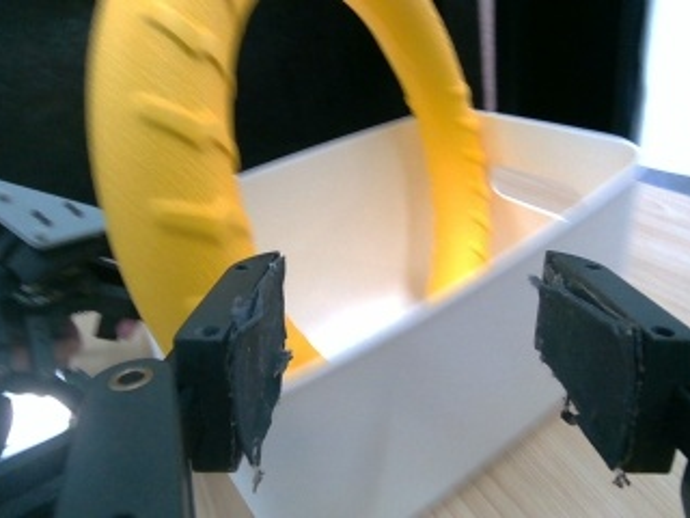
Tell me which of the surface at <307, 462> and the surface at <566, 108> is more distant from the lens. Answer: the surface at <566, 108>
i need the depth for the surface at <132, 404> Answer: 2.6 inches
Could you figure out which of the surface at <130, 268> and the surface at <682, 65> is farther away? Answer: the surface at <682, 65>
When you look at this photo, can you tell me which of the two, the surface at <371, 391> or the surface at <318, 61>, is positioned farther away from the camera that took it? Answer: the surface at <318, 61>
